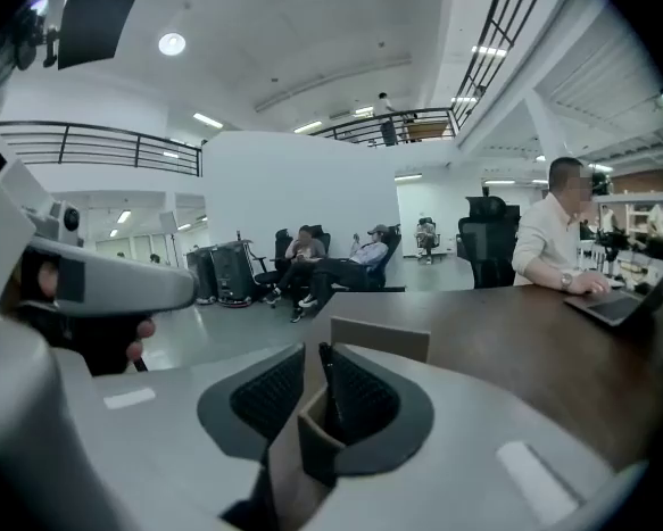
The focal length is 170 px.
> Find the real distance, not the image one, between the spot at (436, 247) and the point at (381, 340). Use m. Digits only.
4.55
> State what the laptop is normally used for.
Computing work, such as typing and browsing
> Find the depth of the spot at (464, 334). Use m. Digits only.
0.32
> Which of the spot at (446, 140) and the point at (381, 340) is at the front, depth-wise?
point at (381, 340)
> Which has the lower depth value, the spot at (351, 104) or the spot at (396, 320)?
spot at (396, 320)
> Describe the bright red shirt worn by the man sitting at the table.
His shirt isn't red; it's white or cream.
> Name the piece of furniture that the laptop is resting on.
The brown table
